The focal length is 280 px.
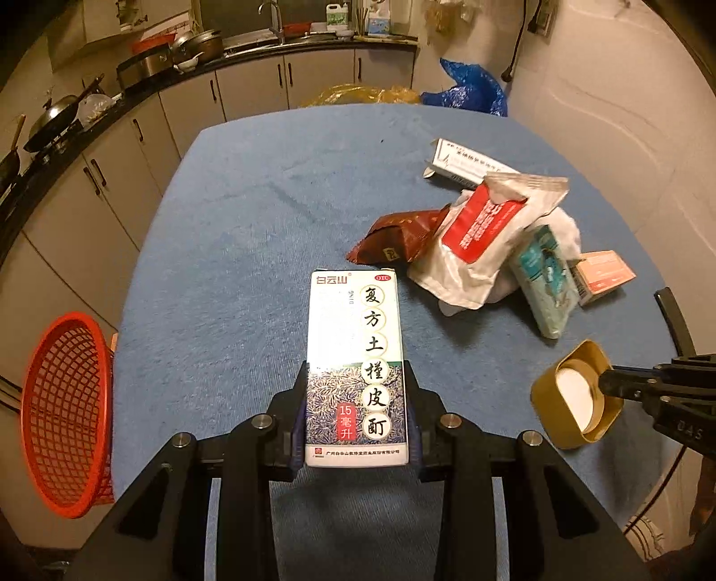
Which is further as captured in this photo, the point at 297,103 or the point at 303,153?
the point at 297,103

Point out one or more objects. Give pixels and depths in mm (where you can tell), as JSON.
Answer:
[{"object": "white box", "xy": [355, 357], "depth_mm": 95}, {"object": "blue table", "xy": [233, 250], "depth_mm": 218}, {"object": "red basket", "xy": [67, 410]}]

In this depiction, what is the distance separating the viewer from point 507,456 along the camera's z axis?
6.4 cm

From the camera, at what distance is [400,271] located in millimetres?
208

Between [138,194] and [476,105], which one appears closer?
[476,105]

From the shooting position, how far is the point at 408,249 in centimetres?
17.0

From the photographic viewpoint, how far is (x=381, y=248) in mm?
194

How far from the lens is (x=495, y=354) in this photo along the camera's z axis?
0.563ft

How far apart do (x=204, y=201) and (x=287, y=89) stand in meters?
1.35

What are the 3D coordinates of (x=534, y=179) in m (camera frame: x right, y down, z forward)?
(0.132, -0.087, 0.159)

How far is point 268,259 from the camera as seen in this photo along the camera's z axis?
0.697 feet

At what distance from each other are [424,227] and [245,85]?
151.8 cm

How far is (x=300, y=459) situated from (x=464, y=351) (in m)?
0.14

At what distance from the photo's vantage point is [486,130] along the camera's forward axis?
1.323 ft

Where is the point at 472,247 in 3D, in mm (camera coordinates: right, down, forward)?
(75, -32, 165)

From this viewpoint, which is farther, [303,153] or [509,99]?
[509,99]

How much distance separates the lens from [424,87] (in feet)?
3.63

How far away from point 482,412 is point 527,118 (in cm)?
84.5
